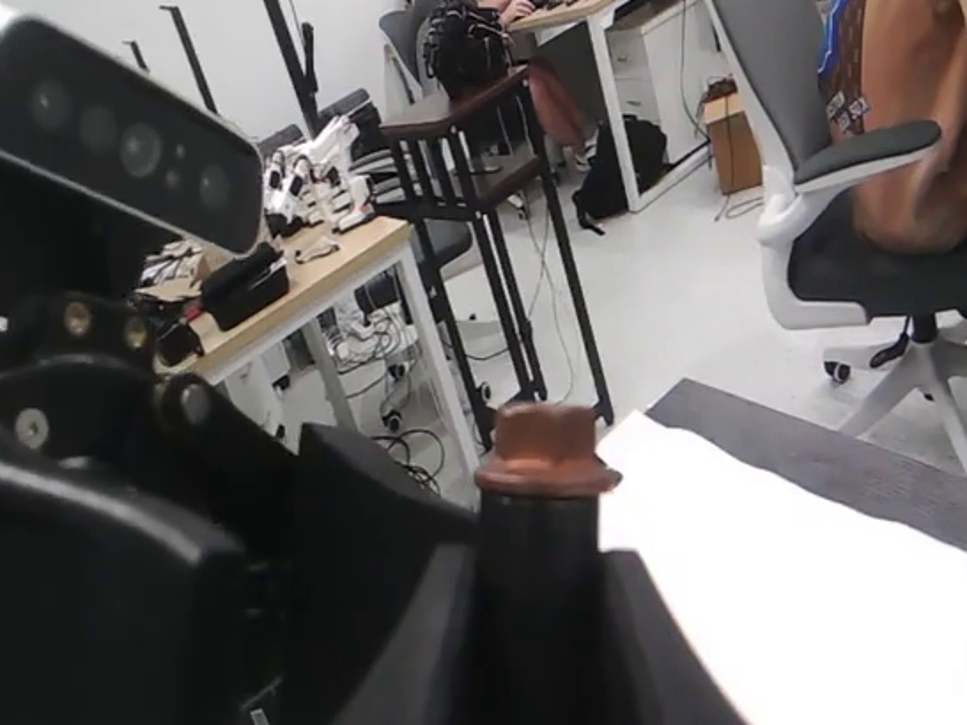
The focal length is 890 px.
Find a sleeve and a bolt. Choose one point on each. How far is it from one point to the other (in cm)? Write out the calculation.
Sleeve: at (542, 651), depth ≈ 11.4 cm
Bolt: at (546, 451), depth ≈ 11.7 cm
Difference in the image plane ≈ 2.5 cm
Depth difference = 11.7 − 11.4 = 0.3 cm
Total distance = √(difference in the image plane² + depth difference²) = √(2.5² + 0.3²) = 2.5 cm
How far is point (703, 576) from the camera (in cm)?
60.6
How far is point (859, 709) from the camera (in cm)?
48.0
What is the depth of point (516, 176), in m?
1.965
